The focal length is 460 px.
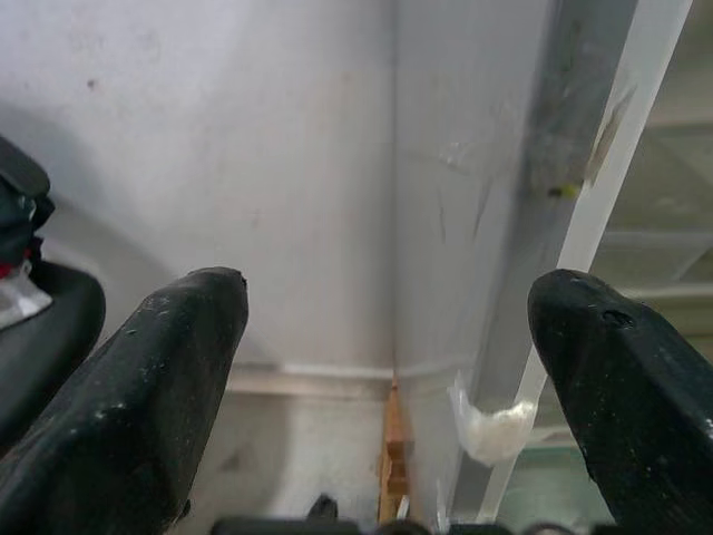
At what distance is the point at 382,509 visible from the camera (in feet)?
2.411

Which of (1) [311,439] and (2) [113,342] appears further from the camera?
(1) [311,439]

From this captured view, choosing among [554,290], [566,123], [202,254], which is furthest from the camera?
[202,254]

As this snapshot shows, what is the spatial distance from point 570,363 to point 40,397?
0.582m

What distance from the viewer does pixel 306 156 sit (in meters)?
0.626

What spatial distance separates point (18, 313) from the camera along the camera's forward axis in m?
0.516

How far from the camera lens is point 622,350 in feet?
0.229

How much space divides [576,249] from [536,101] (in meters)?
0.047

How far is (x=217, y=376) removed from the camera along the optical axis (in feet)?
0.275

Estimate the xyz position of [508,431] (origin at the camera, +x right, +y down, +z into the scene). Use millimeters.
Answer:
(68, 76, 208)

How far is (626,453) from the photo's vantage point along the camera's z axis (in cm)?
7.0

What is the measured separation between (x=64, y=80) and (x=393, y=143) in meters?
0.434

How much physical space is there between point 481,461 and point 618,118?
0.180 meters

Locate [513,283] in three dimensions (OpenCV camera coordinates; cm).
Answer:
(5.2, 0.6, 15.6)

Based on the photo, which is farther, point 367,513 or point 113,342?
point 367,513

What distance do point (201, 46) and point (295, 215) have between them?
258 millimetres

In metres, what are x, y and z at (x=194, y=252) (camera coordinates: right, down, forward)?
(-0.277, -0.025, 0.758)

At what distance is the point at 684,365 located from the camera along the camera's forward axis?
0.209 feet

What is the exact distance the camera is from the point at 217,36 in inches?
21.03

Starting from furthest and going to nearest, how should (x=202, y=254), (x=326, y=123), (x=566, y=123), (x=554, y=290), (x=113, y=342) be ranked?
(x=202, y=254)
(x=326, y=123)
(x=566, y=123)
(x=554, y=290)
(x=113, y=342)

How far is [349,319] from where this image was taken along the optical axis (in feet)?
2.726

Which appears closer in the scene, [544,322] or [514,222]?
[544,322]

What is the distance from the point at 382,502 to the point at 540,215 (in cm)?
73.3
